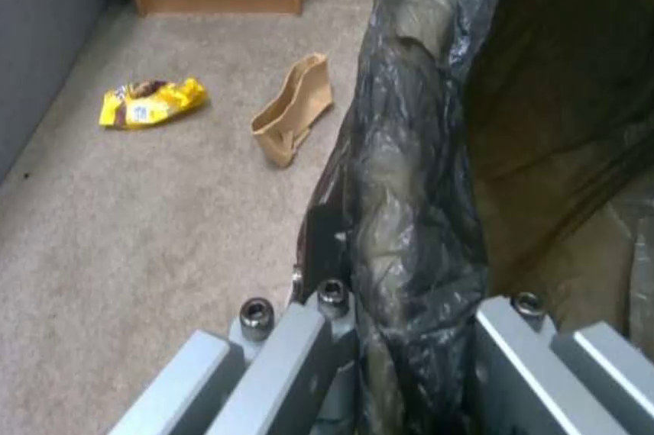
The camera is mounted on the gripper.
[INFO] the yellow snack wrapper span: 189 millimeters
